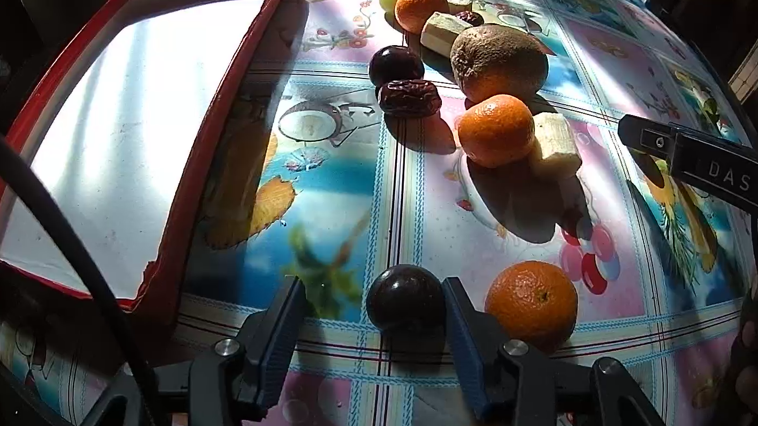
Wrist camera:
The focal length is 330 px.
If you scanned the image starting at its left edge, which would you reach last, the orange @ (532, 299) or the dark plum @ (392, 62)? the orange
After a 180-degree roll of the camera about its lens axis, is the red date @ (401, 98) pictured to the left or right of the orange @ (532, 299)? right
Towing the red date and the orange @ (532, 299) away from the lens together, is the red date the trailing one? no
